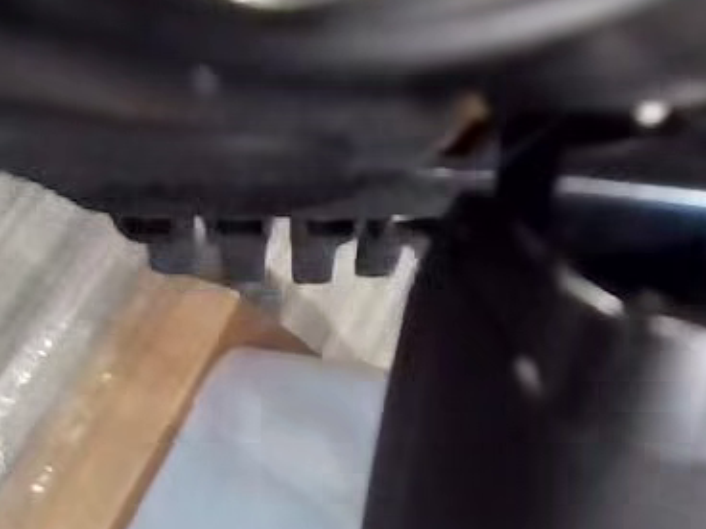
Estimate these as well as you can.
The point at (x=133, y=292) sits 64 centimeters from the camera.
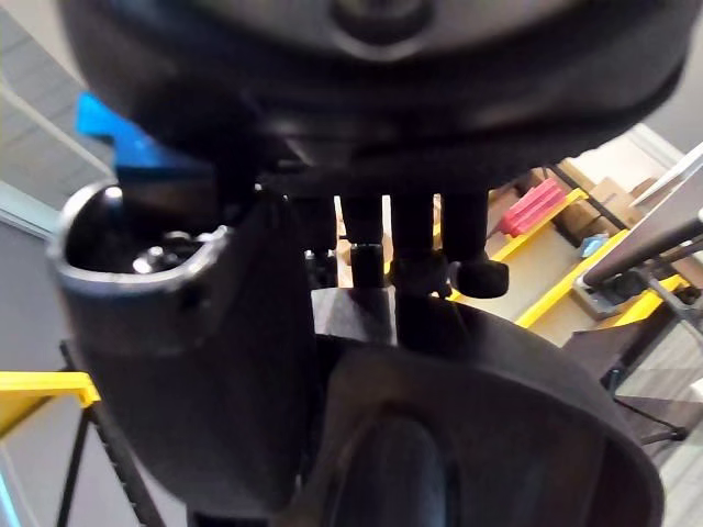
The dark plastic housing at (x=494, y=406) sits 8 centimeters from the camera.
